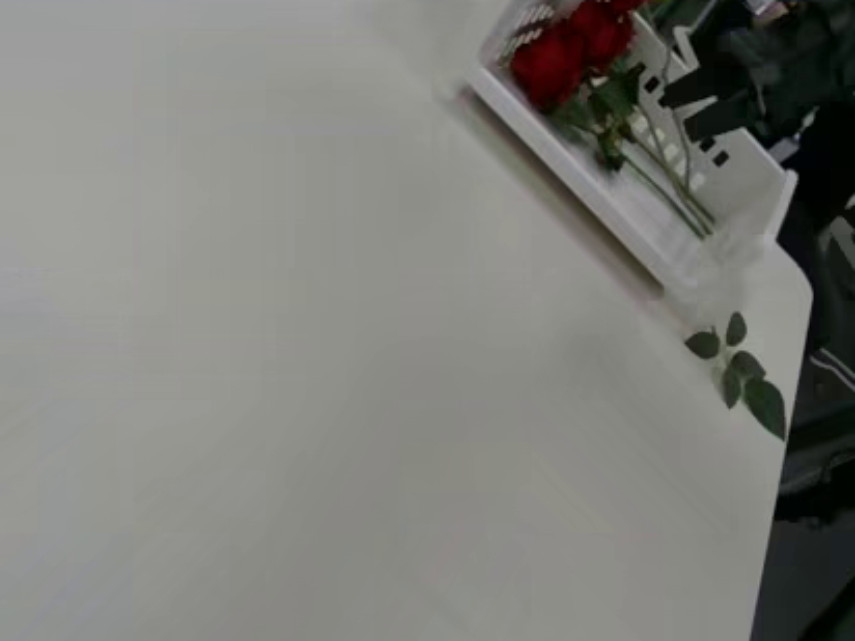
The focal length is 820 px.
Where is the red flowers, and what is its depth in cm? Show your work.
Location: (588, 30)
Edge pixels: (577, 5), (625, 48)
Size in the image = √((625 - 577)² + (48 - 5)²) = 64 px
True size ≈ 7.0 cm
Distance = focal length · true size / size in the image = 820 · 7.0 / 64 = 89.7 cm
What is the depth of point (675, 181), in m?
1.020
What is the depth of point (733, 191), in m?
1.001
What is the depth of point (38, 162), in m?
0.482
